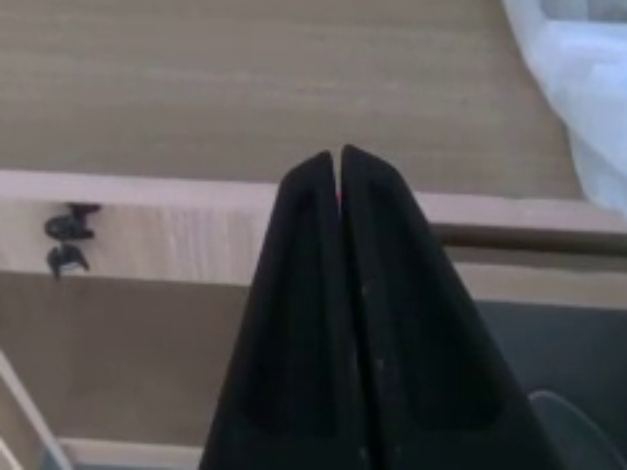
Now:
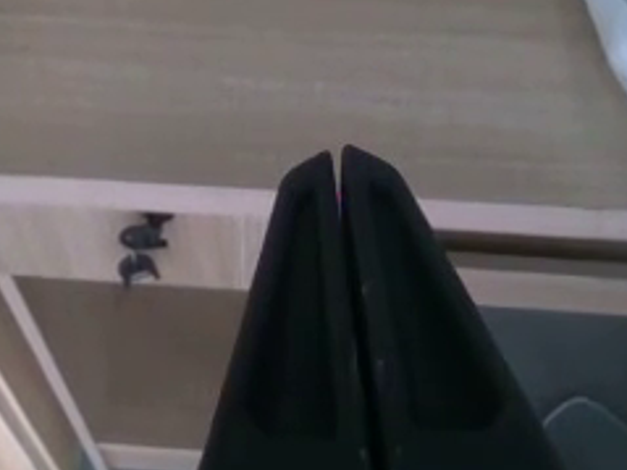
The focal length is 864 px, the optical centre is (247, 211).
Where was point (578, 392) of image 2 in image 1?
[541, 385]
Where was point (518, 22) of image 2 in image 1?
[444, 13]
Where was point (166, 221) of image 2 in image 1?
[91, 212]
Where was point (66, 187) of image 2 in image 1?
out of view
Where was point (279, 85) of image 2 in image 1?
[203, 76]
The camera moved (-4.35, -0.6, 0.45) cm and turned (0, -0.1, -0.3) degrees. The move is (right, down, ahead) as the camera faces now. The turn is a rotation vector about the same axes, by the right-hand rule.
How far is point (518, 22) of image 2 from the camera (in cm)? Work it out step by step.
Match in image 1: (444, 13)
Lens distortion: small
With the camera's turn undone = (444, 13) rotated by (0, 0.1, 0.3) degrees = (447, 14)
Disparity in x = 447 - 518 = -71 px
Pixels from centre = 447 - 247 = 200 px
Depth = (focal length * move right - pixels from centre * move ahead) / disparity = (864 * (-4.35) - 200 * 0.45) / (-71) = (-3758.4 - 90) / (-71) = -3848.4 / (-71) = 54.2 cm
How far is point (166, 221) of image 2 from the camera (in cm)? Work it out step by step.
Match in image 1: (91, 212)
Lens distortion: small
With the camera's turn undone = (91, 212) rotated by (0, 0.1, 0.3) degrees = (93, 211)
Disparity in x = 93 - 166 = -73 px
Pixels from centre = 93 - 247 = -154 px
Depth = (focal length * move right - pixels from centre * move ahead) / disparity = (864 * (-4.35) - (-154) * 0.45) / (-73) = (-3758.4 - (-69.3)) / (-73) = -3689.1 / (-73) = 50.5 cm
